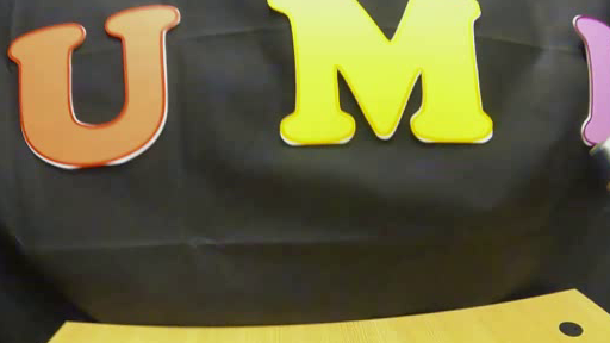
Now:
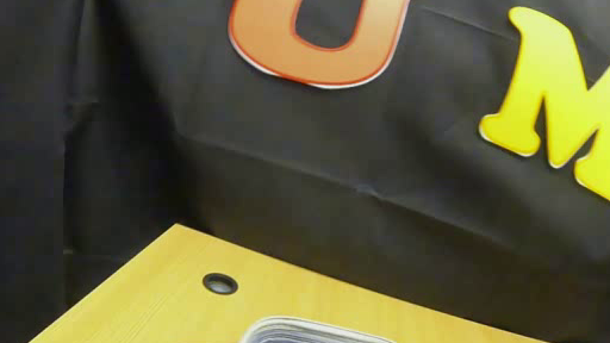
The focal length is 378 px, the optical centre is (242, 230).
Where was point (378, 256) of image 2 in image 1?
[244, 295]
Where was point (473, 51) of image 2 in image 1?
[245, 59]
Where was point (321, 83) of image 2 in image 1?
[117, 159]
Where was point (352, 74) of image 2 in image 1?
[139, 137]
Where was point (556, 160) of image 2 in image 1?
[384, 129]
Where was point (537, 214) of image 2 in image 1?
[389, 195]
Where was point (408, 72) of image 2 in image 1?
[189, 110]
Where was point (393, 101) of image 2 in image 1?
[188, 147]
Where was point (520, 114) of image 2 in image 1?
[319, 102]
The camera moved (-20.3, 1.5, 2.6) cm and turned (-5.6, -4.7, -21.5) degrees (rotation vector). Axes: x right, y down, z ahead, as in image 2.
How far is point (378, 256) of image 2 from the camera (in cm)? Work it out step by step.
Match in image 1: (244, 295)
Lens distortion: too large to triangulate
Depth by eye ≈ 58.9 cm
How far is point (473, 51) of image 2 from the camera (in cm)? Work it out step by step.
Match in image 1: (245, 59)
Lens distortion: too large to triangulate
Depth by eye ≈ 44.2 cm
